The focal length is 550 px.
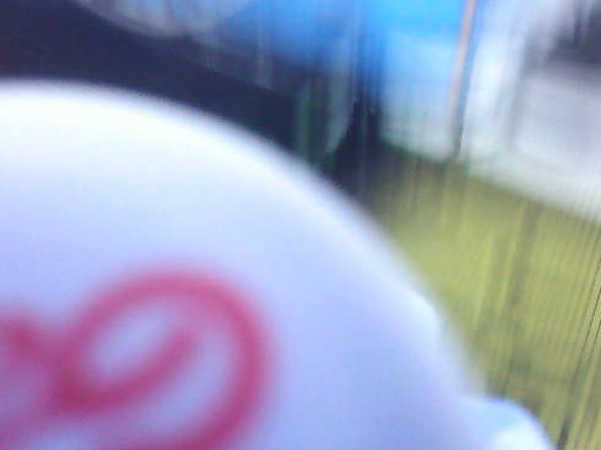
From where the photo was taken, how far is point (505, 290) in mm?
241

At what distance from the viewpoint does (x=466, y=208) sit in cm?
26.7

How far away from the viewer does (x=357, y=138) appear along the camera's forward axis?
298mm

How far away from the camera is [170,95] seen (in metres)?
0.285

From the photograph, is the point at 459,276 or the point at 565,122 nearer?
the point at 459,276

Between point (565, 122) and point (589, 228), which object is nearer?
point (589, 228)

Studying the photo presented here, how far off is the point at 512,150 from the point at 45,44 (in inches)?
10.15

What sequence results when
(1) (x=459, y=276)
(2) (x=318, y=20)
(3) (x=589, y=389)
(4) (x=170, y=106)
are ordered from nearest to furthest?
(3) (x=589, y=389), (1) (x=459, y=276), (4) (x=170, y=106), (2) (x=318, y=20)

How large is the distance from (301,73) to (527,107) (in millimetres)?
128

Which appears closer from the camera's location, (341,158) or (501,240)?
(501,240)

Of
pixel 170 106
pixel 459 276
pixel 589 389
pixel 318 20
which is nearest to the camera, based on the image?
pixel 589 389

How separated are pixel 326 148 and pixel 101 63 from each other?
0.126 metres

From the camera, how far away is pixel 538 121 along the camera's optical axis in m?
0.299

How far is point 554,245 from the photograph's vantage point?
0.252m

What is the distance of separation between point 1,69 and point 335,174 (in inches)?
7.19

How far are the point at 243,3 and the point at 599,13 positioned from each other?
0.686 ft

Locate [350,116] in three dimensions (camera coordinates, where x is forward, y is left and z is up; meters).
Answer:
(0.306, -0.028, 0.060)

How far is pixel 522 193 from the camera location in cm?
27.0

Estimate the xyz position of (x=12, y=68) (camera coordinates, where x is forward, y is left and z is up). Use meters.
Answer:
(0.300, 0.150, 0.082)

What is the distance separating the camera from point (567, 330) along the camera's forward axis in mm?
228

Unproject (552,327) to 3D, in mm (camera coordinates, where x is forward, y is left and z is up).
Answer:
(229, -107, -44)

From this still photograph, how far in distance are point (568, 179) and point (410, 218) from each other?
0.278ft

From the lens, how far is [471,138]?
0.294 meters
